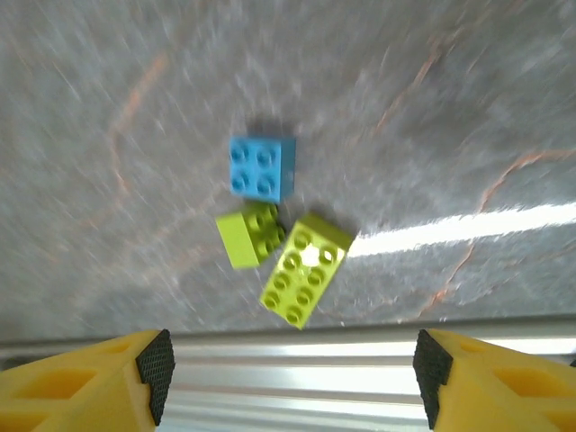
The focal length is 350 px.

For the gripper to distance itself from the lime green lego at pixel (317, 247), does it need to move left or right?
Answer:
Left.
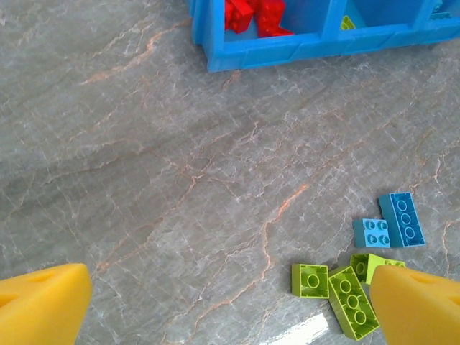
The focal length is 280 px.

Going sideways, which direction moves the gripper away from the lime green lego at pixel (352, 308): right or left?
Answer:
Left.
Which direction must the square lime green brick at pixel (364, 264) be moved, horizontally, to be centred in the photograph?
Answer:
Left.
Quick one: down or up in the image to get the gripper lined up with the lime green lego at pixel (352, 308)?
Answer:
Down.
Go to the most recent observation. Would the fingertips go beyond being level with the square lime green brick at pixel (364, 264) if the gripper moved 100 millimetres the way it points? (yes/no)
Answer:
No.
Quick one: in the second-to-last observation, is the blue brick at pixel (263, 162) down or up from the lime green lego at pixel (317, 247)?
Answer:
Up.
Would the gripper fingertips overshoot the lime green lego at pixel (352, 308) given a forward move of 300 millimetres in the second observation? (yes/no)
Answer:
Yes.
